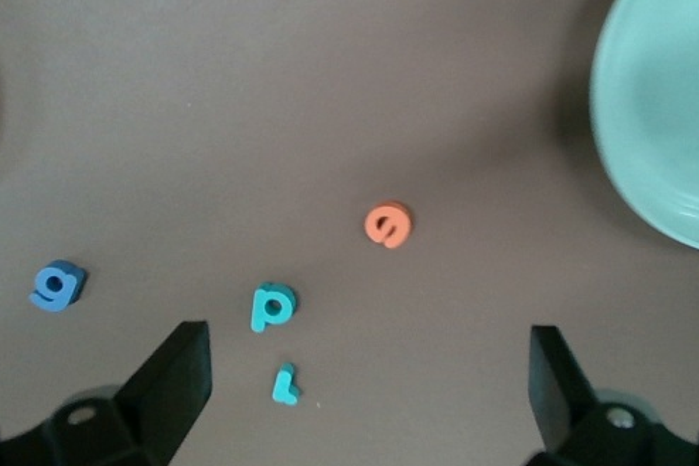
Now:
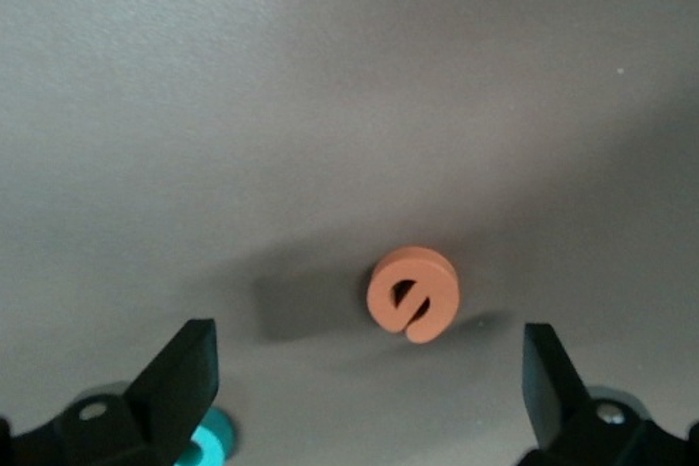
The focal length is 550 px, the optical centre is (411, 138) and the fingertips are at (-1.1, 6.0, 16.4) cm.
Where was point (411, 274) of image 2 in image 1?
[386, 213]
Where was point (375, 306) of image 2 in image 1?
[368, 229]
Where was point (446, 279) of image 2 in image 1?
[402, 216]
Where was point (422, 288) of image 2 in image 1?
[391, 220]
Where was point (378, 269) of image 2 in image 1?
[370, 211]
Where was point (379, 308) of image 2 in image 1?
[370, 230]
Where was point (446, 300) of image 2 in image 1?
[403, 227]
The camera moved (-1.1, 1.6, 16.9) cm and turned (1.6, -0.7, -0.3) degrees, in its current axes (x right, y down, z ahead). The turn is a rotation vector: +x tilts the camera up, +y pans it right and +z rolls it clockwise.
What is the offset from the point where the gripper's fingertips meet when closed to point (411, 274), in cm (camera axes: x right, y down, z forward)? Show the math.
Match in image 1: (386, 213)
Lens distortion: small
Corrected for the turn = (386, 213) rotated by (-1.6, 0.7, 0.3) degrees = (392, 229)
Disparity in y = 229 - 274 = -45 px
Pixels from centre = 229 - 138 = 91 px
Depth = (focal length · move down - pixels from centre · move ahead) / disparity = (550 · 1.6 - 91 · 16.9) / (-45) = (880 - 1537.9) / (-45) = -657.9 / (-45) = 14.6 cm
Right of the camera = (x - centre x) · depth / focal length = (411 - 411) · 14.6 / 550 = 0.0 cm
Down from the camera = (y - centre y) · depth / focal length = (274 - 138) · 14.6 / 550 = 3.6 cm
Offset = (right, down, depth) - fingertips = (0.0, 3.6, 14.6) - (-1.1, 6.0, 16.4) = (1.1, -2.4, -1.8) cm
Between the fingers? no
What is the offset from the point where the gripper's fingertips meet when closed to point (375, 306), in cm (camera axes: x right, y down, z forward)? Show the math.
Match in image 1: (368, 229)
Lens distortion: small
Corrected for the turn = (368, 229) rotated by (-1.6, 0.7, 0.3) degrees = (374, 245)
Disparity in y = 245 - 306 = -61 px
Pixels from centre = 245 - 138 = 107 px
Depth = (focal length · move down - pixels from centre · move ahead) / disparity = (550 · 1.6 - 107 · 16.9) / (-61) = (880 - 1808.3) / (-61) = -928.3 / (-61) = 15.2 cm
Right of the camera = (x - centre x) · depth / focal length = (375 - 411) · 15.2 / 550 = -1.0 cm
Down from the camera = (y - centre y) · depth / focal length = (306 - 138) · 15.2 / 550 = 4.6 cm
Offset = (right, down, depth) - fingertips = (-1.0, 4.6, 15.2) - (-1.1, 6.0, 16.4) = (0.1, -1.4, -1.2) cm
Between the fingers? maybe
